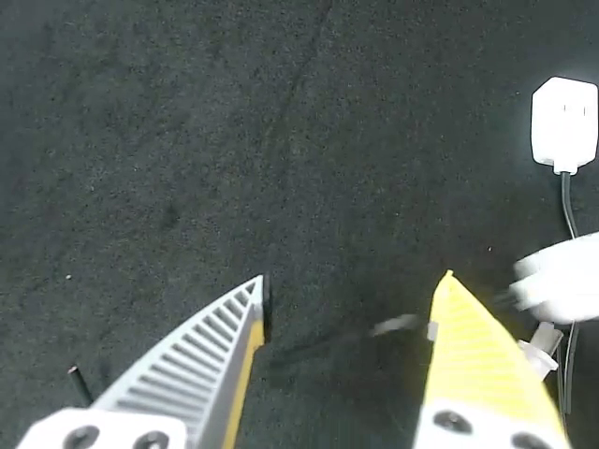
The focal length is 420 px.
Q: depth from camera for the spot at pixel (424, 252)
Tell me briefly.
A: 0.232 m, roughly.
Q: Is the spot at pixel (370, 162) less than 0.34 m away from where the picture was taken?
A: Yes.
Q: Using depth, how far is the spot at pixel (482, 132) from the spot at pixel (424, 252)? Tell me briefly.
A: Roughly 0.083 m in a straight line.
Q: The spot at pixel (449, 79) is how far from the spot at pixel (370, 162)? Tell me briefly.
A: Straight line: 0.075 m.
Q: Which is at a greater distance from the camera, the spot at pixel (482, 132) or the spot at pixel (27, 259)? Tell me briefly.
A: The spot at pixel (482, 132), by depth.
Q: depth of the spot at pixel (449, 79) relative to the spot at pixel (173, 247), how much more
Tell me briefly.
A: Roughly 0.038 m farther from the camera.
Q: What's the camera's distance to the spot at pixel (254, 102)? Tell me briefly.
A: Somewhere near 0.246 m.
